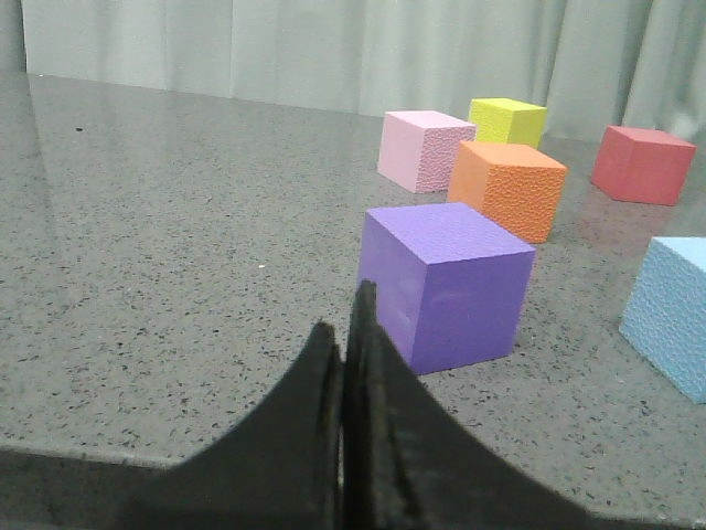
deeper object, pixel (156,373) vs pixel (663,349): pixel (663,349)
deeper object, pixel (188,35) vs pixel (464,252): pixel (188,35)
deeper object, pixel (53,328) vs pixel (406,487): pixel (53,328)
camera-to-pixel (161,369) distance (cm): 23.6
